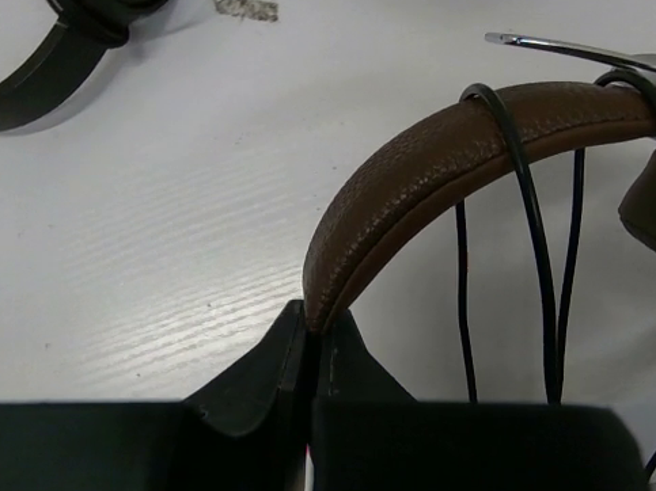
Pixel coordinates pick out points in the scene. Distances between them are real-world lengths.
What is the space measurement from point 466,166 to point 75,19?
187mm

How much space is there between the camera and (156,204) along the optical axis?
0.24m

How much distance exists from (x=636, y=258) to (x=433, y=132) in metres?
0.15

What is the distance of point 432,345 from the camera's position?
22.8cm

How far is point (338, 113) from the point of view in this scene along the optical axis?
24.0 cm

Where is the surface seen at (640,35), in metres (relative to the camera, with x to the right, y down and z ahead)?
(0.136, -0.091, 0.228)

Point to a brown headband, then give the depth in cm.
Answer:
(450, 149), 10.8 cm

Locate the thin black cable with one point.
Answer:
[541,251]

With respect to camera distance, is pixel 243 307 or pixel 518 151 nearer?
pixel 518 151

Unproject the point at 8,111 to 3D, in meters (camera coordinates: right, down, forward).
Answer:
(-0.137, -0.057, 0.231)

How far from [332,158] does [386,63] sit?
4.9cm

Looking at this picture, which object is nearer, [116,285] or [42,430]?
[42,430]

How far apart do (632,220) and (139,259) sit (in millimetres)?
197

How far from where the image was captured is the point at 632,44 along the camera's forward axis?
22.9 cm

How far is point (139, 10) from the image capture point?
23.3 cm

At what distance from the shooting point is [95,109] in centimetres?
25.2

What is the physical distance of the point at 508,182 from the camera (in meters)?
0.23

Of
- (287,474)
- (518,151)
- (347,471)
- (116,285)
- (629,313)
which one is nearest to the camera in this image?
(347,471)

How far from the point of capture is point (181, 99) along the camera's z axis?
0.25 meters
